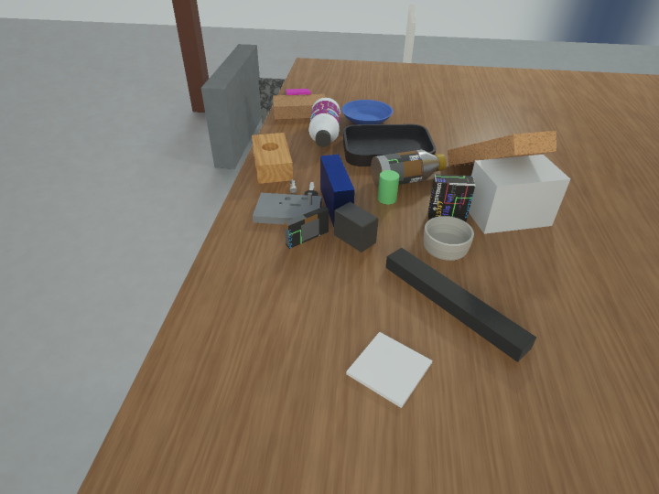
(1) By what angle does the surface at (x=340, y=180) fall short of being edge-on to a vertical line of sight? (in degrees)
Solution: 90°
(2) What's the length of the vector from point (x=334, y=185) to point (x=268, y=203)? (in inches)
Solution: 4.8 in
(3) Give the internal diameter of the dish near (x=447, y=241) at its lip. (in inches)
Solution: 2.5 in
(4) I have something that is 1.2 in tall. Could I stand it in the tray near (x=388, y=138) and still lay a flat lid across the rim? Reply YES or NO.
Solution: NO
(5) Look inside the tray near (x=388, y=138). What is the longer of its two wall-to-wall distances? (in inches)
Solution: 6.4 in
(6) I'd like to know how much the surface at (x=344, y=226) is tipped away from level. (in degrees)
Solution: 90°
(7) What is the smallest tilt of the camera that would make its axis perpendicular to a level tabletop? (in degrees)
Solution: 50°
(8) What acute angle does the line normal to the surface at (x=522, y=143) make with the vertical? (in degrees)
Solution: 57°
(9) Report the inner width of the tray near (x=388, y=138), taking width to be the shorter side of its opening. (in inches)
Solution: 4.7 in
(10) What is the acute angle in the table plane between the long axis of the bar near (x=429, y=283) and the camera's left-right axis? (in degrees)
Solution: 49°
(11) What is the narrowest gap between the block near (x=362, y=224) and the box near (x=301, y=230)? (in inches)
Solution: 0.5 in
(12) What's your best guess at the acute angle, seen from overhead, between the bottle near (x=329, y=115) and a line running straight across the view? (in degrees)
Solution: 88°
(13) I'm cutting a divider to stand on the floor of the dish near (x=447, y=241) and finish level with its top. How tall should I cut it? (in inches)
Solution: 1.1 in
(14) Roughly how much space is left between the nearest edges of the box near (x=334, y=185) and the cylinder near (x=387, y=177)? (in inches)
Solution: 2.3 in
